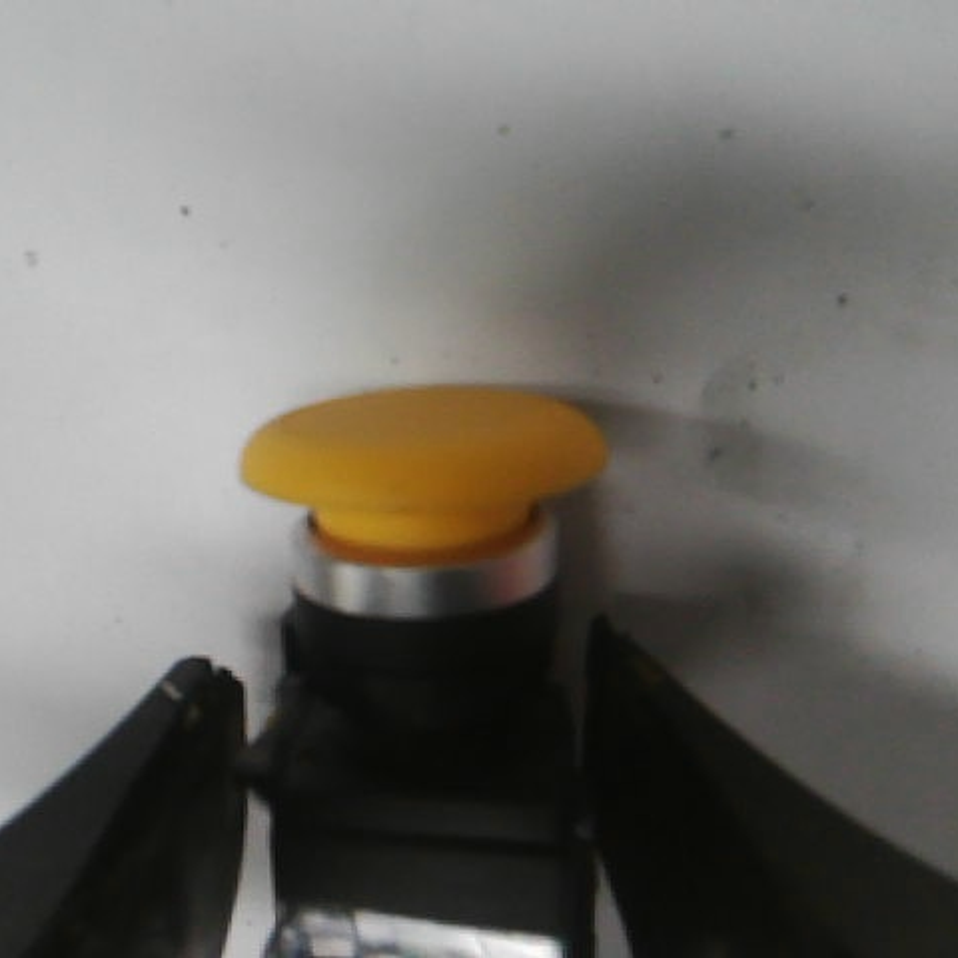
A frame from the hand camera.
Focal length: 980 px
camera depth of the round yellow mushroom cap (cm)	9
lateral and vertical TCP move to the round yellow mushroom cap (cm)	0 to the right, then 4 up
